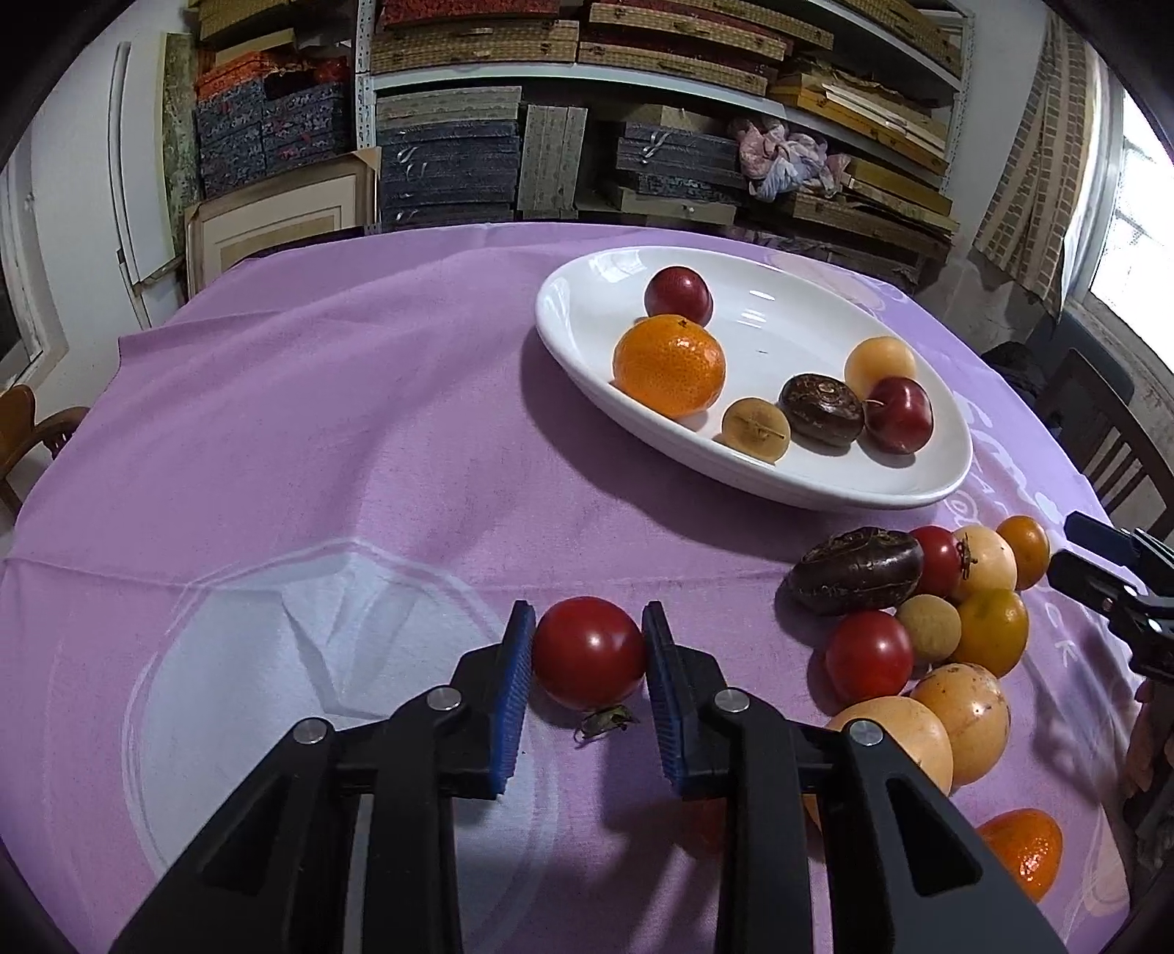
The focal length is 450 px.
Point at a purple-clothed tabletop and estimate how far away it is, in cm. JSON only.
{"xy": [308, 410], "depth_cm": 19.6}
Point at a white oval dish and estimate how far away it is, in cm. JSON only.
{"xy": [808, 491], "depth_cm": 13.8}
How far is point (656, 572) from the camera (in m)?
0.155
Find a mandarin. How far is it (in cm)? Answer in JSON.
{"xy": [669, 364], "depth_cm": 16.9}
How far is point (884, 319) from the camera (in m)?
0.383
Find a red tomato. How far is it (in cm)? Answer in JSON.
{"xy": [588, 651], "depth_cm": 10.5}
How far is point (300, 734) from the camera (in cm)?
6.1
